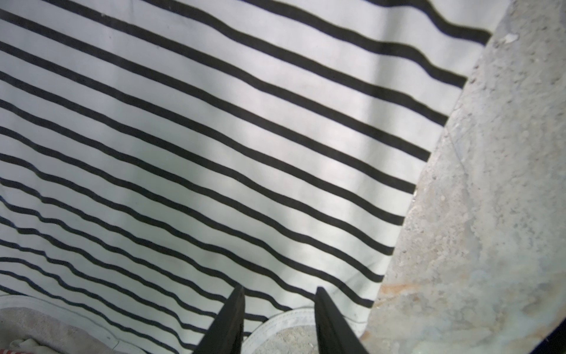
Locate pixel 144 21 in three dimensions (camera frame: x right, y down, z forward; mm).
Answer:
(-80, -90, 119)

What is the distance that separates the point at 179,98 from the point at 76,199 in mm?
120

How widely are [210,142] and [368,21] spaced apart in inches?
4.29

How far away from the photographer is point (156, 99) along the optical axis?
0.423 ft

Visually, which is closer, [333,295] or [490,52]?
[490,52]

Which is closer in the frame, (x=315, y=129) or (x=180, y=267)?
(x=315, y=129)

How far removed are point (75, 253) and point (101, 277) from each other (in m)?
0.03

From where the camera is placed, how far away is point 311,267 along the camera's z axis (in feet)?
0.46

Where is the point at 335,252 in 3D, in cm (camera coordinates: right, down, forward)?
(3.8, 4.5, 13.4)

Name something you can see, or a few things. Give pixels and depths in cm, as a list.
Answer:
- curved white hem (288, 317): 15.2 cm

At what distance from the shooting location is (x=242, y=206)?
13.8 cm

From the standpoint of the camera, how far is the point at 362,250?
131mm

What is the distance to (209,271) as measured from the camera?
154 millimetres

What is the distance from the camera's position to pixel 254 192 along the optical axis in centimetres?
13.4

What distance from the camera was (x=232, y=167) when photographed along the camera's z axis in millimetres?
132

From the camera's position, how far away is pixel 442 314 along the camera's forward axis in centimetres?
13.3

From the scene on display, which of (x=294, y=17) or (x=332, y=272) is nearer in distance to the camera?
(x=294, y=17)
